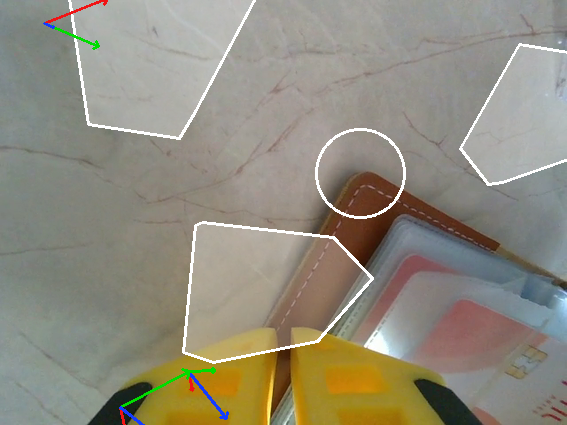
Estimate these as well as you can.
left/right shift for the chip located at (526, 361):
2.7 inches to the right
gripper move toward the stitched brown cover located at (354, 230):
0.7 inches to the right, then 1.2 inches up, then 0.3 inches forward
